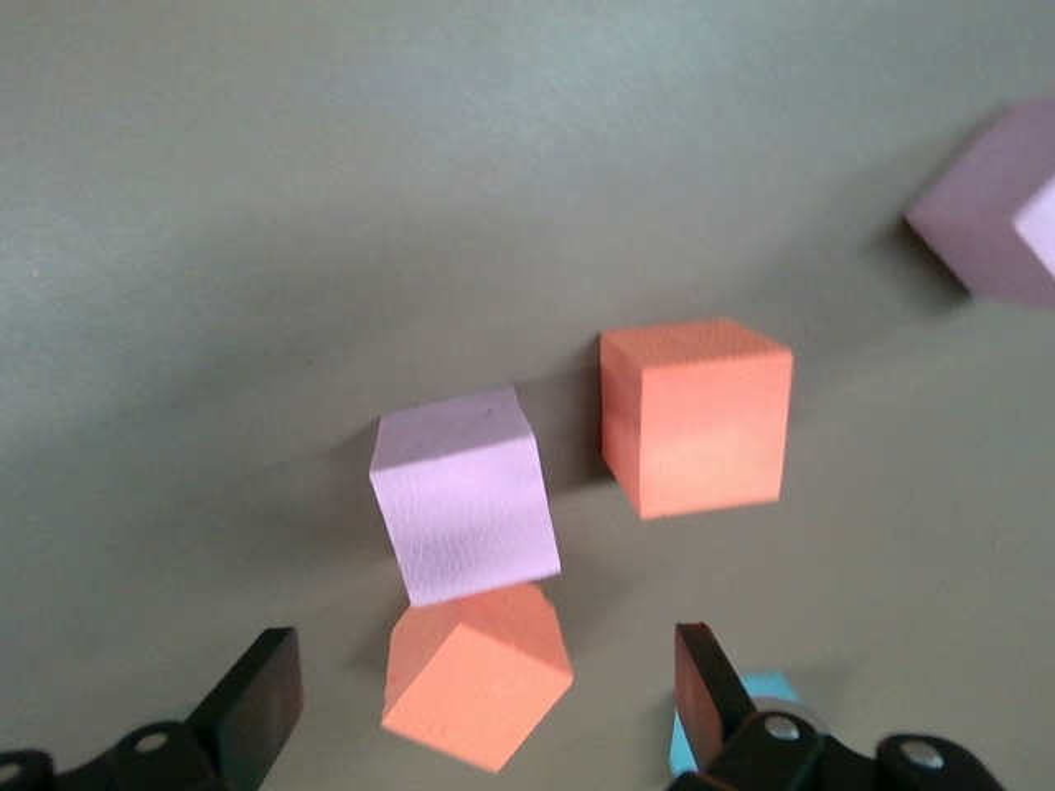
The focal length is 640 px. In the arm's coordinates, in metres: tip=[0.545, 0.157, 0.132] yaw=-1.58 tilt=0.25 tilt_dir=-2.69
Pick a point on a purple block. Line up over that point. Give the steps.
Purple block: at (455, 470)
Where the gripper would land: (476, 493)
Offset right in the image ~ -0.007 m
Offset up in the image ~ 0.010 m
Image right, in the arm's axes = (cos(yaw), sin(yaw)) = (cos(-1.58), sin(-1.58)) = (-0.009, -1.000)
Image up, in the arm's axes = (-sin(yaw), cos(yaw)) = (1.000, -0.009)
Move = offset right * image right + offset up * image up = -0.007 * (-0.009, -1.000) + 0.010 * (1.000, -0.009) = (0.010, 0.007) m
New position = tip + move = (0.545, 0.157) + (0.010, 0.007) = (0.555, 0.164) m
Distance to move = sqrt(0.010**2 + 0.007**2) = 0.012 m
Lined up before moving (within 0.02 m)? 0.012 < 0.02, so yes
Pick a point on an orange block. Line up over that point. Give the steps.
Orange block: at (698, 391)
Where the gripper would land: (476, 493)
Offset right in the image ~ 0.084 m
Offset up in the image ~ 0.034 m
Image right, in the arm's axes = (cos(yaw), sin(yaw)) = (cos(-1.58), sin(-1.58)) = (-0.009, -1.000)
Image up, in the arm's axes = (-sin(yaw), cos(yaw)) = (1.000, -0.009)
Move = offset right * image right + offset up * image up = 0.084 * (-0.009, -1.000) + 0.034 * (1.000, -0.009) = (0.033, -0.084) m
New position = tip + move = (0.545, 0.157) + (0.033, -0.084) = (0.578, 0.073) m
Distance to move = sqrt(0.033**2 + (-0.084)**2) = 0.090 m
Lined up before moving (within 0.02 m)? 0.090 >= 0.02, so no
